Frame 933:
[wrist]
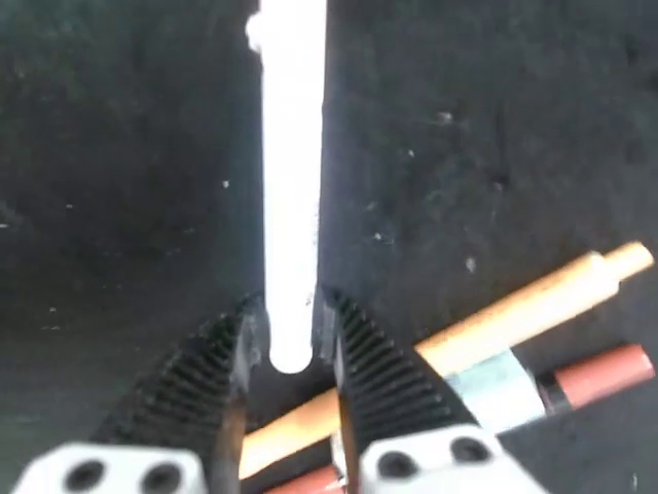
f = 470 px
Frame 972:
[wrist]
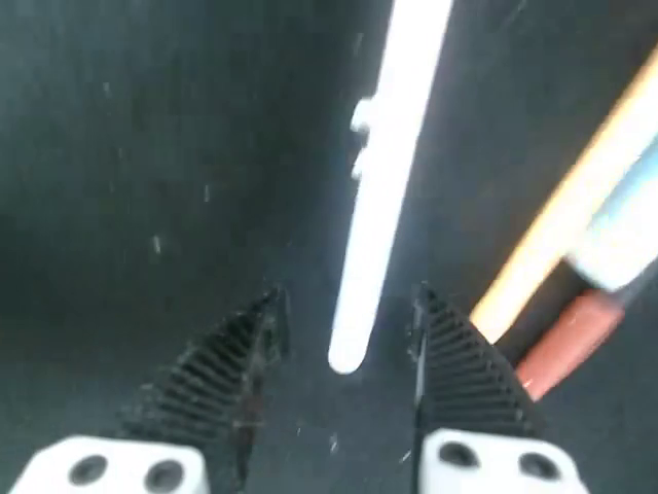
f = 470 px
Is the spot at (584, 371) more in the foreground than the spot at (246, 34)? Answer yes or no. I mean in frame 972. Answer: no
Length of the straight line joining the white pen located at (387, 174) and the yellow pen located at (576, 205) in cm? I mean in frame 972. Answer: 5.4 centimeters
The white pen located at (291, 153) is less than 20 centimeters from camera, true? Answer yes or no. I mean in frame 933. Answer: yes
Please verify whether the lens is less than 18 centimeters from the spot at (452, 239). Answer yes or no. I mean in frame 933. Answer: yes
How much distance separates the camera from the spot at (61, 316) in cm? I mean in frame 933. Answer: 12.9 centimeters
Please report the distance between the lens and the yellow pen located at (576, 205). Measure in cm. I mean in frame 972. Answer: 13.4 centimeters
